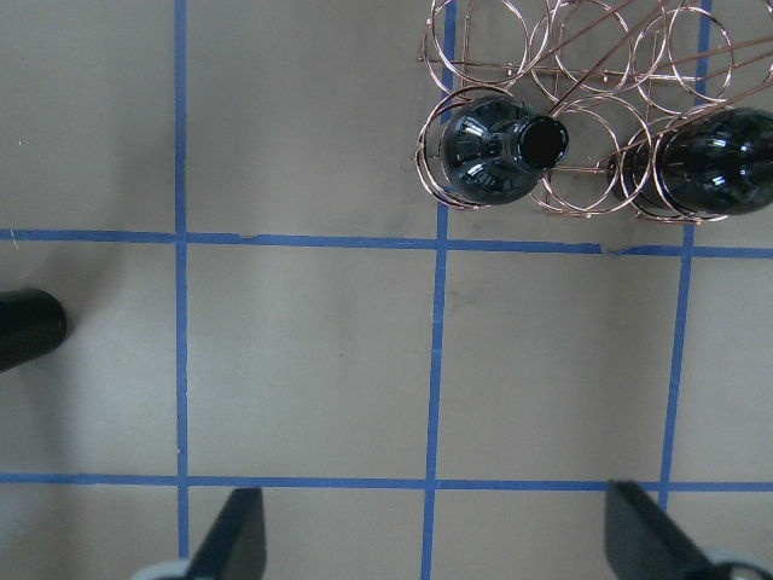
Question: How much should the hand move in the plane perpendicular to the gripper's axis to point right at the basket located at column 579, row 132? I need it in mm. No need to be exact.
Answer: 162 millimetres right, 170 millimetres up

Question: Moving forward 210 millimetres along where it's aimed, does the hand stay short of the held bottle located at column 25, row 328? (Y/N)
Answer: Y

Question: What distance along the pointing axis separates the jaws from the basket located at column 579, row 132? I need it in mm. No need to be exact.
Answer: ~372 millimetres

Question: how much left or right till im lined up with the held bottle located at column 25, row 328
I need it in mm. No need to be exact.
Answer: 320 millimetres left

